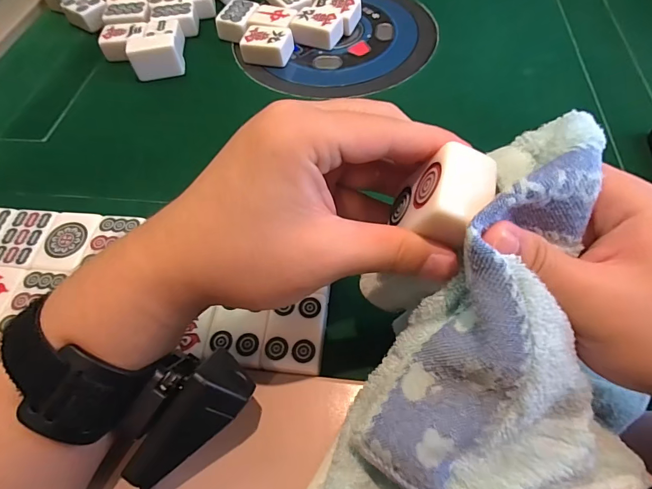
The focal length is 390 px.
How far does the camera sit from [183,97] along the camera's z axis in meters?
0.415

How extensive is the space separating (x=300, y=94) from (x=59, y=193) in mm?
245

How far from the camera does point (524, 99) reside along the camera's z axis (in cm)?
37.8

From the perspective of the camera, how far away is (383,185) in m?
0.198

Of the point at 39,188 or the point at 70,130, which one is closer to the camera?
the point at 39,188

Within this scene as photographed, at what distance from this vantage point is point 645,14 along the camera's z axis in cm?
44.7

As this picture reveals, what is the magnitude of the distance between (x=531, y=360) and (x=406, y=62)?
37.2cm

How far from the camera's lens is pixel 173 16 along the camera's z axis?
44.9cm

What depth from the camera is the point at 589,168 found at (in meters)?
0.145

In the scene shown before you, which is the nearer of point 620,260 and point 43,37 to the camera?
point 620,260

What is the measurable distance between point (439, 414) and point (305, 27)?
1.354ft

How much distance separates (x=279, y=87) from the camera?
40.9 cm

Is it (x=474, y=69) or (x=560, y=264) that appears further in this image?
(x=474, y=69)

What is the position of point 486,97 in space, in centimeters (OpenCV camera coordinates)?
(15.9, -14.5, 38.1)

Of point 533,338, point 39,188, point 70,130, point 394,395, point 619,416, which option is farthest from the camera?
point 70,130

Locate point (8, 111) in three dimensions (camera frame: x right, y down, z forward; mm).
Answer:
(-339, -142, 412)

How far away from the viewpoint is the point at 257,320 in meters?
0.245

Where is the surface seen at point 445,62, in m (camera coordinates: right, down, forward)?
(0.129, -0.196, 0.415)

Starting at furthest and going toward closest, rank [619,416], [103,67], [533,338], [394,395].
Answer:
[103,67] → [619,416] → [394,395] → [533,338]

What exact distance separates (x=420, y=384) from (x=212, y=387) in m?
0.095

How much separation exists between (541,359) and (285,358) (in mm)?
142

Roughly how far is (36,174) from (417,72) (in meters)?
0.388

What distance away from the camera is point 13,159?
14.44 inches
